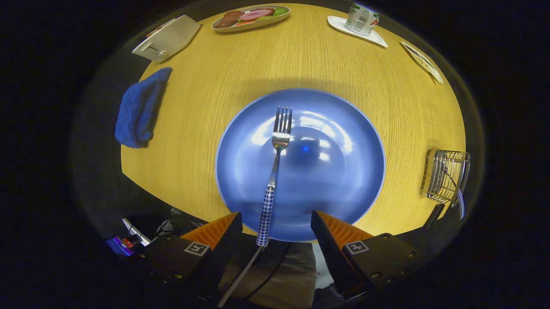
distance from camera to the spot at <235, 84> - 18.3 centimetres
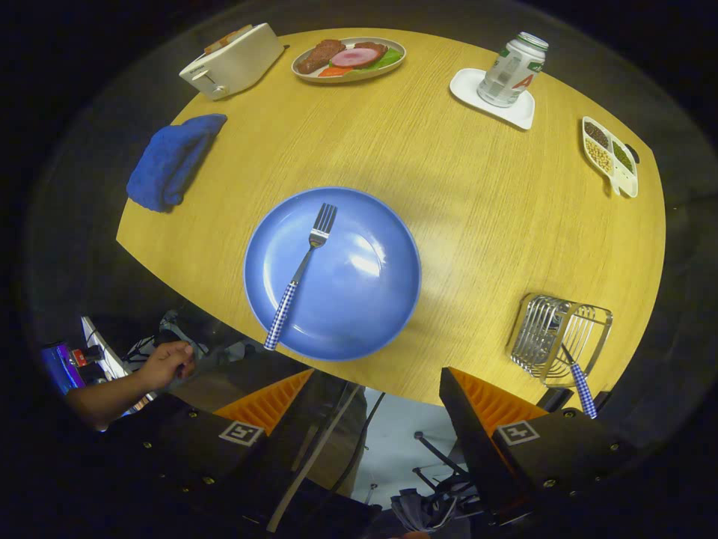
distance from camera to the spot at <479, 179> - 26.2 centimetres
